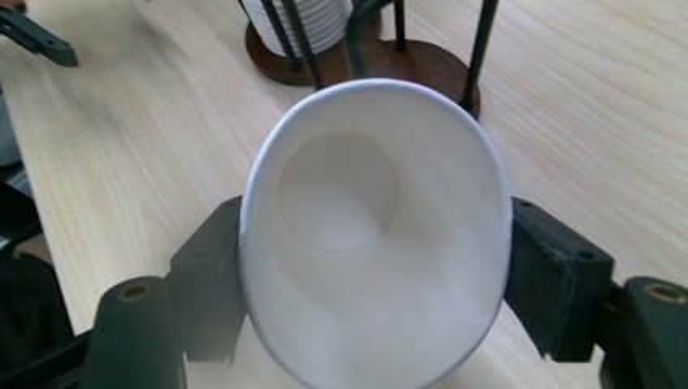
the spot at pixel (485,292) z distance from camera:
8.6cm
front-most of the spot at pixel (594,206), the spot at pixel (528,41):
the spot at pixel (594,206)
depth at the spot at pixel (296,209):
14.1cm
